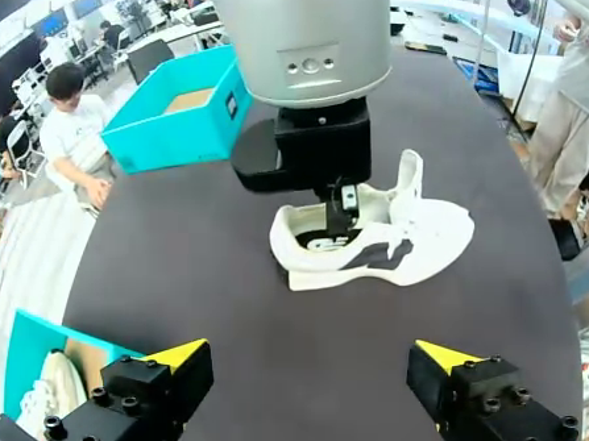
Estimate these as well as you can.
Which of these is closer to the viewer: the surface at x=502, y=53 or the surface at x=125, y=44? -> surface at x=502, y=53
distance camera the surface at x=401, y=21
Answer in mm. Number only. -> 2710
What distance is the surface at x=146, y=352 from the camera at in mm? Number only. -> 357
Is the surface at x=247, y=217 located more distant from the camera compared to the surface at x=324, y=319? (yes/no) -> Yes
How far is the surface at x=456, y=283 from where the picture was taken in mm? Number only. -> 349
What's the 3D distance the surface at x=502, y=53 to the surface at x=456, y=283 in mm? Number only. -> 2235
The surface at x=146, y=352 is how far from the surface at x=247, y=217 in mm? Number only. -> 281
